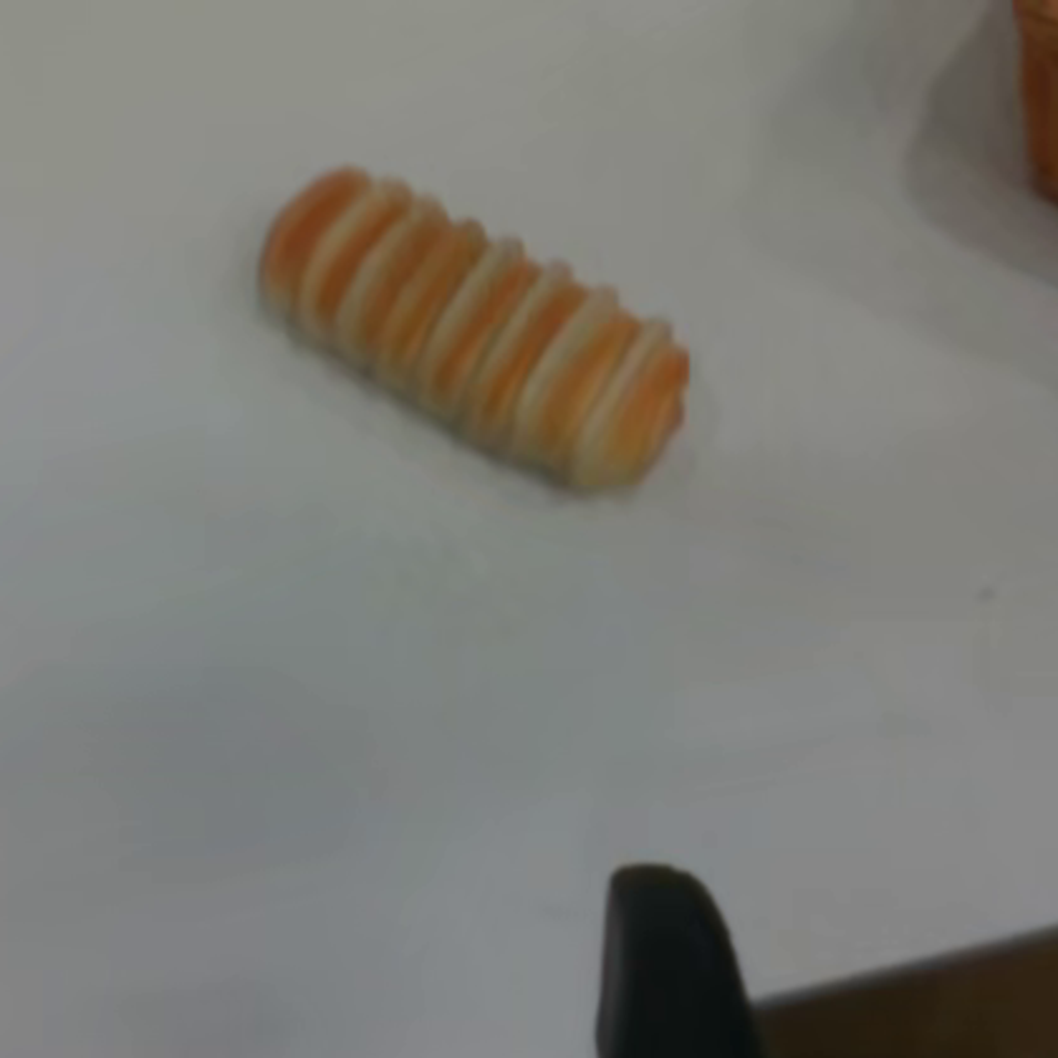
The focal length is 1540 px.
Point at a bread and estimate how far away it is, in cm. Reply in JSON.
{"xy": [521, 354], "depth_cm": 44.9}
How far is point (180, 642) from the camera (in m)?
0.436
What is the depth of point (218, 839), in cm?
40.6
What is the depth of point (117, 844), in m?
0.403
